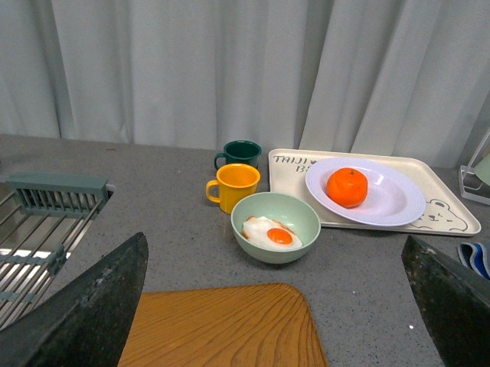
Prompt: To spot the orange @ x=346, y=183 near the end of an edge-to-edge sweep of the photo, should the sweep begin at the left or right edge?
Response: left

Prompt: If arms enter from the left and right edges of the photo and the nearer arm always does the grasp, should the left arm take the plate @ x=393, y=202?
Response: no

